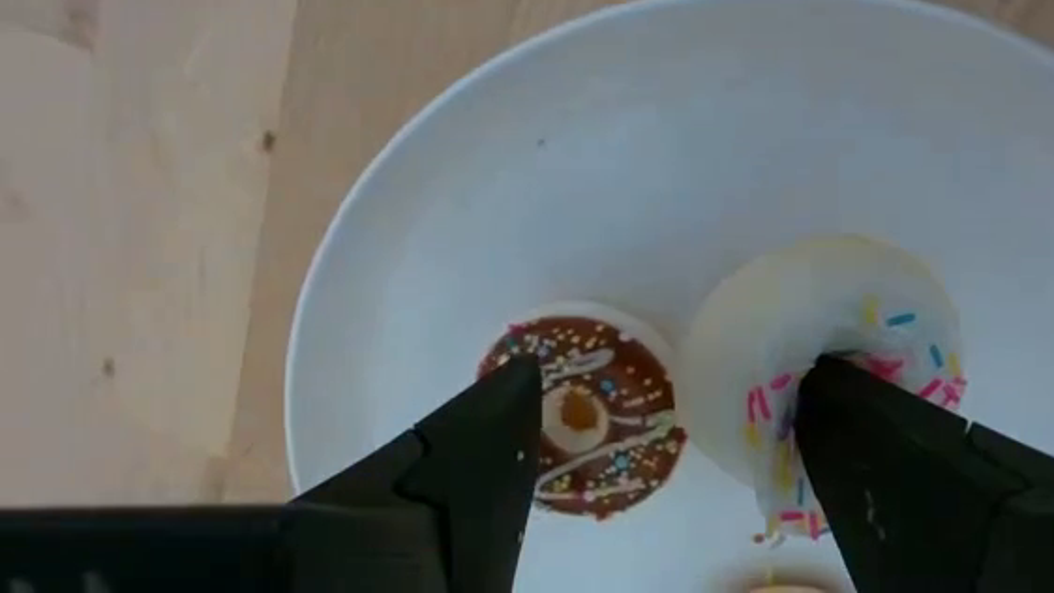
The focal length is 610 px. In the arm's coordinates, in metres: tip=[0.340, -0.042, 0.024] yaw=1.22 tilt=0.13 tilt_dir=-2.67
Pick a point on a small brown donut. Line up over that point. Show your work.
Small brown donut: at (576, 415)
Where the gripper would land: (662, 341)
Error right in the image ≈ -0.017 m
Error up in the image ≈ -0.017 m
Image right, in the arm's axes = (cos(yaw), sin(yaw)) = (cos(1.22), sin(1.22)) = (0.344, 0.939)
Image up, in the arm's axes = (-sin(yaw), cos(yaw)) = (-0.939, 0.344)
Move = error right * image right + error up * image up = -0.017 * (0.344, 0.939) + (-0.017) * (-0.939, 0.344) = (0.010, -0.022) m
Goal = tip + move = (0.340, -0.042) + (0.010, -0.022) = (0.350, -0.064) m
Distance to move = sqrt(0.010^2 + (-0.022)^2) = 0.024 m
Already lined up (within 0.02 m)? 0.024 >= 0.02, so no
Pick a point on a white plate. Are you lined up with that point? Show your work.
White plate: at (561, 162)
Where the gripper would land: (662, 341)
Error right in the image ≈ -0.023 m
Error up in the image ≈ 0.033 m
Image right, in the arm's axes = (cos(yaw), sin(yaw)) = (cos(1.22), sin(1.22)) = (0.344, 0.939)
Image up, in the arm's axes = (-sin(yaw), cos(yaw)) = (-0.939, 0.344)
Move = error right * image right + error up * image up = -0.023 * (0.344, 0.939) + 0.033 * (-0.939, 0.344) = (-0.039, -0.010) m
Goal = tip + move = (0.340, -0.042) + (-0.039, -0.010) = (0.301, -0.052) m
Distance to move = sqrt((-0.039)^2 + (-0.010)^2) = 0.040 m
Lined up (within 0.02 m)? 0.040 >= 0.02, so no
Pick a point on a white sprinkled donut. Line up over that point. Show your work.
White sprinkled donut: at (846, 323)
Where the gripper would land: (662, 341)
Error right in the image ≈ 0.030 m
Error up in the image ≈ 0.010 m
Image right, in the arm's axes = (cos(yaw), sin(yaw)) = (cos(1.22), sin(1.22)) = (0.344, 0.939)
Image up, in the arm's axes = (-sin(yaw), cos(yaw)) = (-0.939, 0.344)
Move = error right * image right + error up * image up = 0.030 * (0.344, 0.939) + 0.010 * (-0.939, 0.344) = (0.001, 0.032) m
Goal = tip + move = (0.340, -0.042) + (0.001, 0.032) = (0.341, -0.010) m
Distance to move = sqrt(0.001^2 + 0.032^2) = 0.032 m
Already lined up (within 0.02 m)? 0.032 >= 0.02, so no
